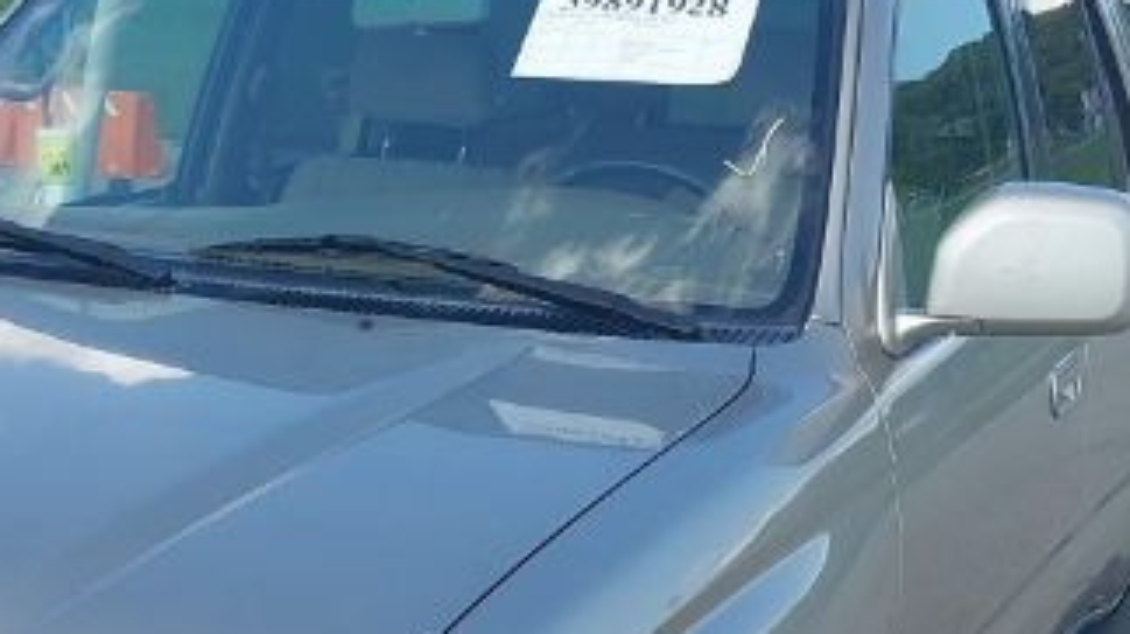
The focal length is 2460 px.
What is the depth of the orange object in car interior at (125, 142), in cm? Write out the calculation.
Edge pixels: (130, 89), (130, 182)
Real size ≈ 14.5 cm
Size in pixels = 182 - 89 = 93 px
Depth = focal length * real size / size in pixels = 2460 * 14.5 / 93 = 383.5 cm
